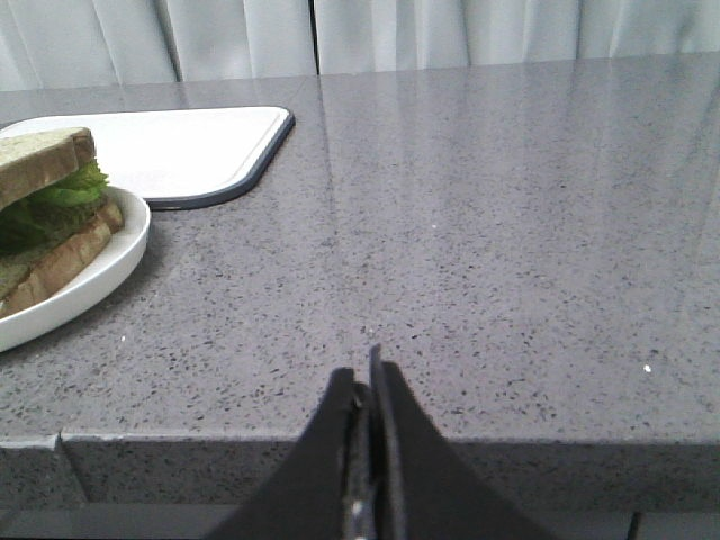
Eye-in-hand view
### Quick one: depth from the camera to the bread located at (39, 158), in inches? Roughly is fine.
11 in.

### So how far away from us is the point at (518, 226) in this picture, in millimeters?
330 mm.

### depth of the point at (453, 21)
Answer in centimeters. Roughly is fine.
71 cm.

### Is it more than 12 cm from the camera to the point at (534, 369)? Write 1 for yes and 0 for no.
1

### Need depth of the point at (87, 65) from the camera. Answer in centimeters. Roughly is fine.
77 cm.

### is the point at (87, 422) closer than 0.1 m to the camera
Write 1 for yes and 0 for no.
0

